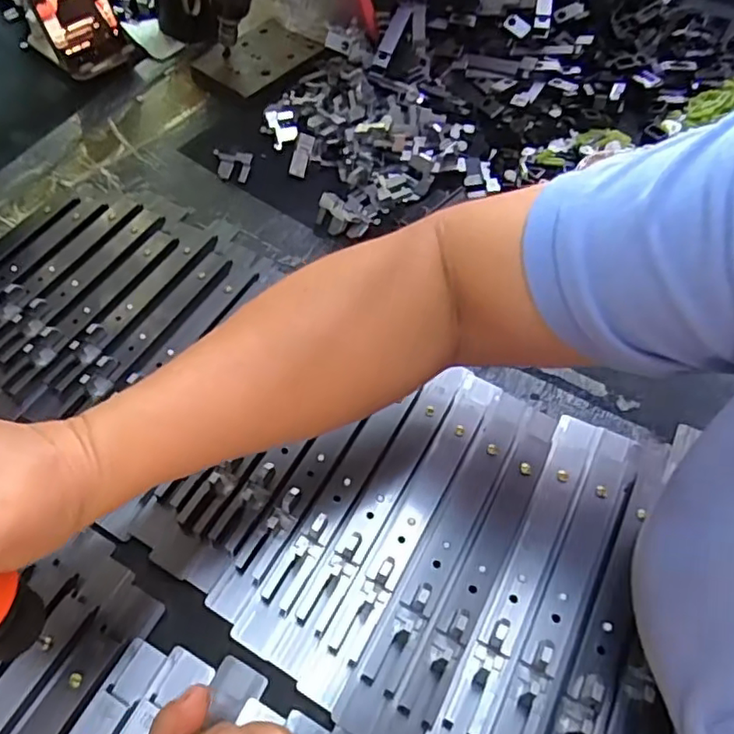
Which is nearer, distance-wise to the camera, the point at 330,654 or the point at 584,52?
the point at 330,654

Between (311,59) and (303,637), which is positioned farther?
(311,59)

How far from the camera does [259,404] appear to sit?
25.1 cm

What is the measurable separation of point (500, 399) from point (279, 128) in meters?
0.321

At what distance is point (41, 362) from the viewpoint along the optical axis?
0.401m

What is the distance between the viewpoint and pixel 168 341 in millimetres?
413

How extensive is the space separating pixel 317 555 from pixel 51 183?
416mm

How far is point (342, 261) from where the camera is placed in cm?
28.5

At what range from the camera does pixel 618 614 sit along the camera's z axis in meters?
0.320

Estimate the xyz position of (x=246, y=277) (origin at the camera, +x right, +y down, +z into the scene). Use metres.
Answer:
(-0.092, -0.068, 0.451)

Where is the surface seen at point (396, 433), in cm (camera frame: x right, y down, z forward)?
(1.7, 4.1, 38.0)

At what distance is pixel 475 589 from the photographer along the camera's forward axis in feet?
1.058

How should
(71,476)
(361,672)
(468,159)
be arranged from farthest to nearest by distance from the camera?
(468,159) > (361,672) > (71,476)

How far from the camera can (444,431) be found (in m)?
0.379

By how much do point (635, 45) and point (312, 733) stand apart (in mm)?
646

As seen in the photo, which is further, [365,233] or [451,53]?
[451,53]

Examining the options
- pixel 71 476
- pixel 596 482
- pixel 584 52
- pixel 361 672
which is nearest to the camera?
pixel 71 476

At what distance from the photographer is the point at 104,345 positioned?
40.9cm

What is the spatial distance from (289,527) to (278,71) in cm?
47.6

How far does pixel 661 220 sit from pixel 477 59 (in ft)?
1.510

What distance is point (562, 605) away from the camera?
12.68 inches

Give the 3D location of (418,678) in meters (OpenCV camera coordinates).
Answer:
(0.024, 0.153, 0.304)

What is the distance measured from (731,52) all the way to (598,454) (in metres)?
0.513
